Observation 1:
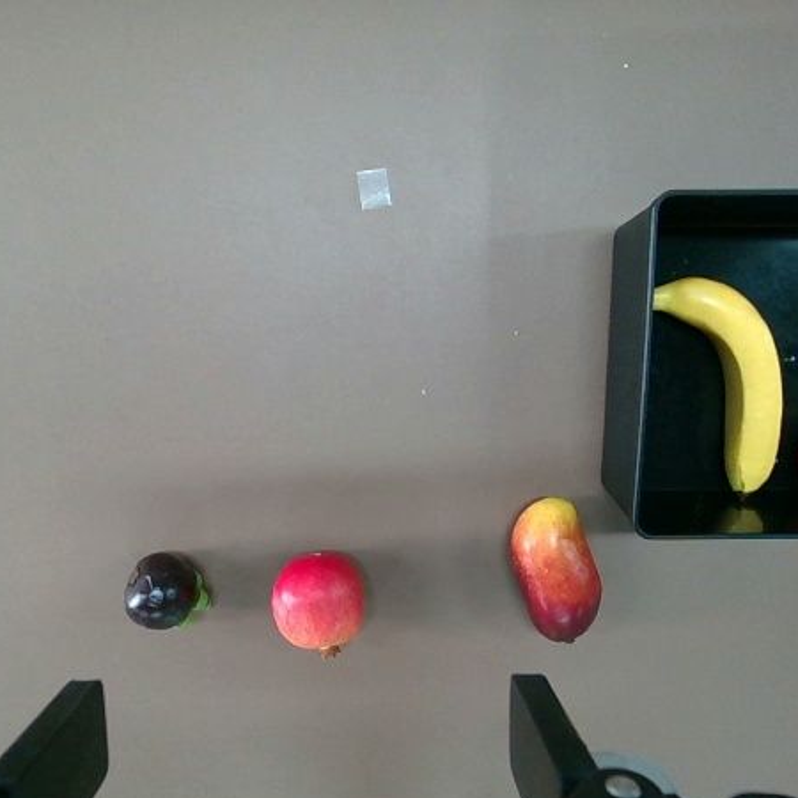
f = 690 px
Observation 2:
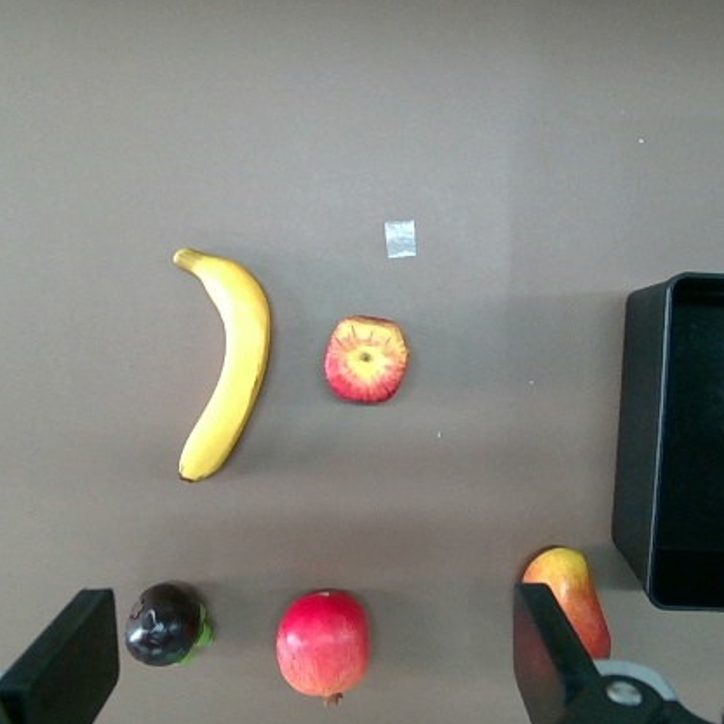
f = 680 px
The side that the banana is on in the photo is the left.
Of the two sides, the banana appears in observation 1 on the right.
